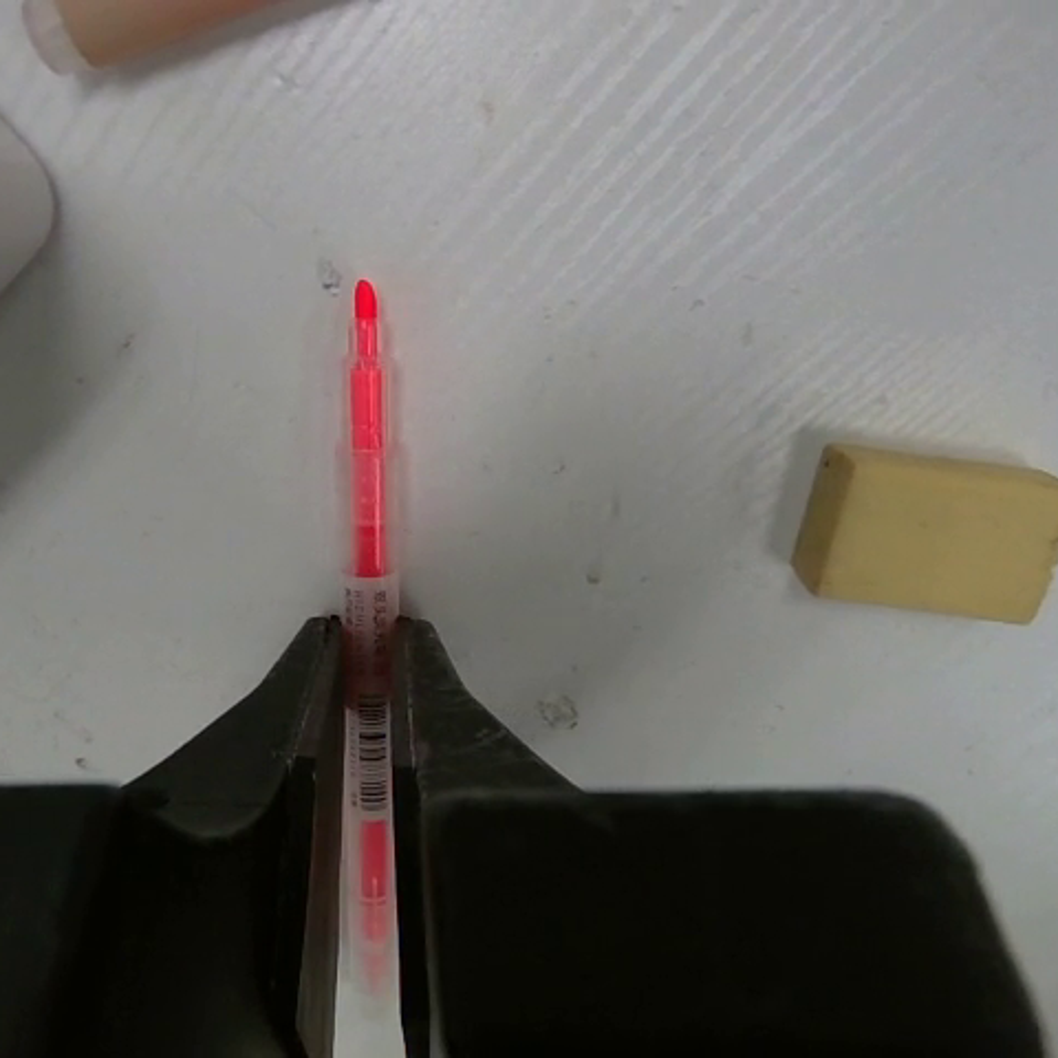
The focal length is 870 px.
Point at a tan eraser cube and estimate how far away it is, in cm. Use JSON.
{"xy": [937, 534], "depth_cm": 12.3}
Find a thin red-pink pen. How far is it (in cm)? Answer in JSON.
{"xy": [364, 419], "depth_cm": 13.3}
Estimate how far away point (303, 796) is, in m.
0.077
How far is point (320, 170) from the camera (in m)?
0.124
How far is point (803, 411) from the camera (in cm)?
12.9
